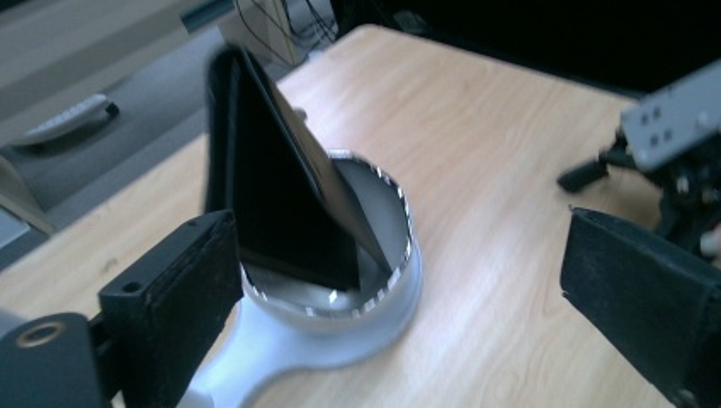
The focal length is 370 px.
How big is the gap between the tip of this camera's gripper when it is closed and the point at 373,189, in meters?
0.191

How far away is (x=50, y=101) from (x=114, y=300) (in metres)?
1.415

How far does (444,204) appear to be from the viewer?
373mm

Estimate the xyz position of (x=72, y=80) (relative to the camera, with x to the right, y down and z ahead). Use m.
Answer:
(-0.879, -0.377, 1.114)

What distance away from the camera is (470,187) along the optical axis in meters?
0.381

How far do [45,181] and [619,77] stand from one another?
85.13 inches

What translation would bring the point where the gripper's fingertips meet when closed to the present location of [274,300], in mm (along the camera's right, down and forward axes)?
(-65, 54, 123)

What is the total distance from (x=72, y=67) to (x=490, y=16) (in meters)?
1.354

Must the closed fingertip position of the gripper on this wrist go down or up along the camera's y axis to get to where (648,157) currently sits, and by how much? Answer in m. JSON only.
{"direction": "up", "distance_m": 0.039}

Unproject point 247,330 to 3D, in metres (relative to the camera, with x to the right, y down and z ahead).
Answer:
(-0.095, 0.106, 0.309)

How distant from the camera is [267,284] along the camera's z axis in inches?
11.38

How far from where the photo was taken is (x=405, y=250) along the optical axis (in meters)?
0.266

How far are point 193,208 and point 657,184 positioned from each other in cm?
44.3

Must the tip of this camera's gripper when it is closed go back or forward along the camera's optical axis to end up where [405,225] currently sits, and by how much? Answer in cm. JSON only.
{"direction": "forward", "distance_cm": 16.6}

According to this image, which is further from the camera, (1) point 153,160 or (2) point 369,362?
(1) point 153,160

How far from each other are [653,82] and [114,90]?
2288 mm

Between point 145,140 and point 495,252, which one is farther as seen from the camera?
point 145,140

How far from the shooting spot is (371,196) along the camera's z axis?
12.16 inches

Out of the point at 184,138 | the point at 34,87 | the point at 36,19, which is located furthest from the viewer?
the point at 184,138

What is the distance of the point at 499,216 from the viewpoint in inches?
13.99

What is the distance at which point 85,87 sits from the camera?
1149 millimetres

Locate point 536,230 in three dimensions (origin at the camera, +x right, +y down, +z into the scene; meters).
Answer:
(0.162, 0.024, 0.340)

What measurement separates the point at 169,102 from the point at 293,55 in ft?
2.037

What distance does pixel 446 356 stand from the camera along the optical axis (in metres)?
0.285

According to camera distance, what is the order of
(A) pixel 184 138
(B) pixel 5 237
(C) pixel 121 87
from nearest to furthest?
(B) pixel 5 237
(A) pixel 184 138
(C) pixel 121 87

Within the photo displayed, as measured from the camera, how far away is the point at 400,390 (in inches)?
10.81

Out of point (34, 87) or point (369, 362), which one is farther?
point (34, 87)
